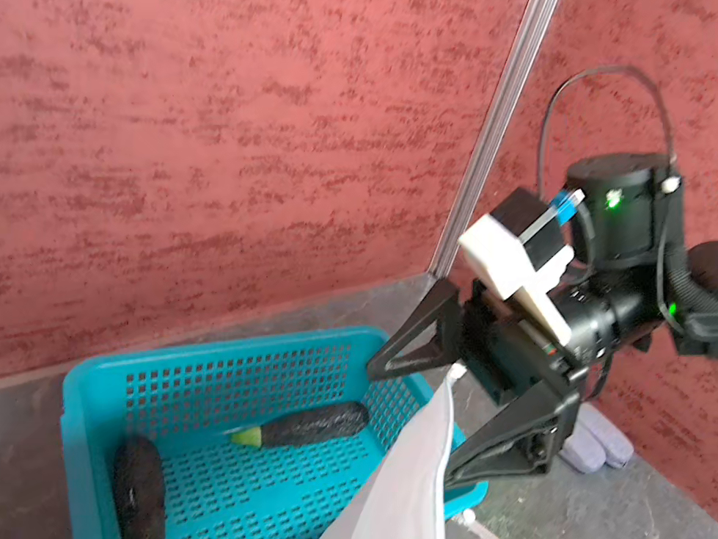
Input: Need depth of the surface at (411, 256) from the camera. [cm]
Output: Roughly 102.1cm.
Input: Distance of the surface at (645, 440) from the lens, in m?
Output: Roughly 0.801m.
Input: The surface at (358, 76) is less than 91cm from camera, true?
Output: Yes.
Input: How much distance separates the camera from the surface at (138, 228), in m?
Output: Roughly 0.620m.
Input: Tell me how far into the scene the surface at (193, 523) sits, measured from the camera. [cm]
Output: Roughly 50.6cm.
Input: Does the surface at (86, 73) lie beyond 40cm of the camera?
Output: Yes.
